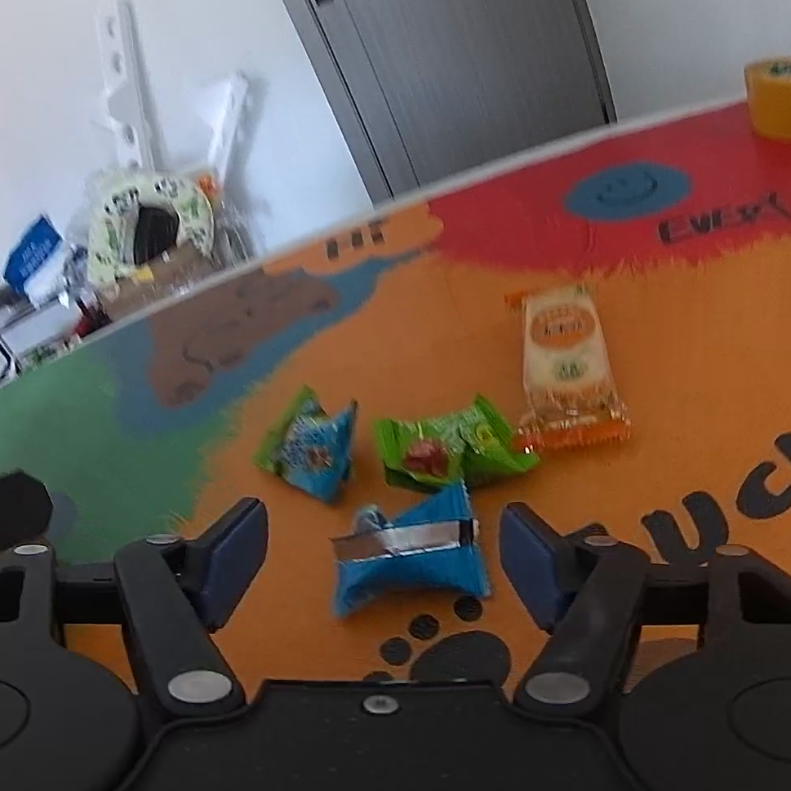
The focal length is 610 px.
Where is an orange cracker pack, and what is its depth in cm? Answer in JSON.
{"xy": [568, 359], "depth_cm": 25.4}
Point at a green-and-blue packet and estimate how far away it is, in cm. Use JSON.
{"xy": [313, 445], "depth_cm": 27.8}
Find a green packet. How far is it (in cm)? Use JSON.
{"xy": [450, 453], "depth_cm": 23.8}
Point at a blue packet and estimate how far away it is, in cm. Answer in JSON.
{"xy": [413, 551], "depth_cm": 20.6}
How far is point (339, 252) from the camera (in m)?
0.486
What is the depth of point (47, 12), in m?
1.459
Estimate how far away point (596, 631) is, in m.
0.067
